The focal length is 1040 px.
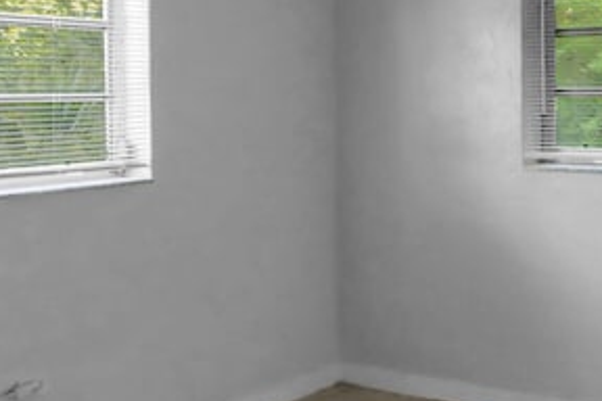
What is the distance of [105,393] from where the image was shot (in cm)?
385

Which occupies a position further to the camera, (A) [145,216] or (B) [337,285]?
(B) [337,285]

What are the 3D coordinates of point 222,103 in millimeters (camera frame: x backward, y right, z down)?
(-4207, -312, -392)

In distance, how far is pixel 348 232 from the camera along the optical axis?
4827 mm

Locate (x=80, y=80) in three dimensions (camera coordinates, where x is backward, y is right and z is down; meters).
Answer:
(-3.77, -0.78, -0.43)

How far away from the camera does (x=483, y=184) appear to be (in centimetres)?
436

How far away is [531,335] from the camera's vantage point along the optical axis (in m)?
4.29

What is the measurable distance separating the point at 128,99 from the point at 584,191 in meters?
1.81

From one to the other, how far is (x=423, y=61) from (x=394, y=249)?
0.86 meters

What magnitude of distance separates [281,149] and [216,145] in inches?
15.5

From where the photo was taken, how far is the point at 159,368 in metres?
4.04

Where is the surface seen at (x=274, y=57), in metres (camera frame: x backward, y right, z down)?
(-4.43, -0.11, -0.61)

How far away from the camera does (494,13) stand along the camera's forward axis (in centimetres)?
424

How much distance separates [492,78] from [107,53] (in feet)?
5.13

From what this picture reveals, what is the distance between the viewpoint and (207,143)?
416 cm

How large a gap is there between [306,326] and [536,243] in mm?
1131

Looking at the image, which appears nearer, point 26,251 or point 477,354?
point 26,251

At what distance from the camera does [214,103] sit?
4171mm

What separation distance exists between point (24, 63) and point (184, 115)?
0.69 m

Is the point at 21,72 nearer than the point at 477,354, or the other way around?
the point at 21,72

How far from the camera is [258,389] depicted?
449cm
